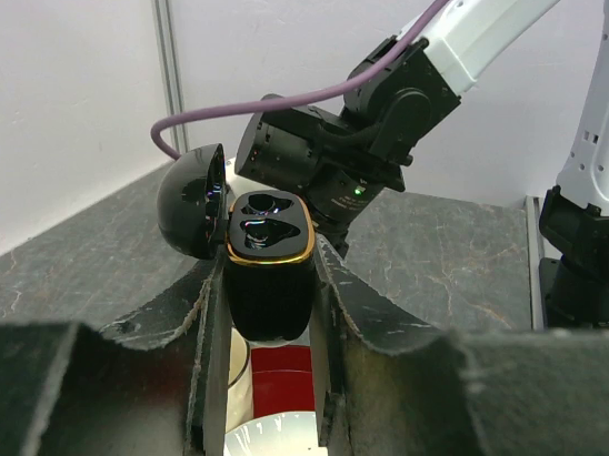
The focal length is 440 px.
Operator: how much distance between gripper fingers and the white paper plate at pixel (288,433)
In m, please.
Robot: 0.240m
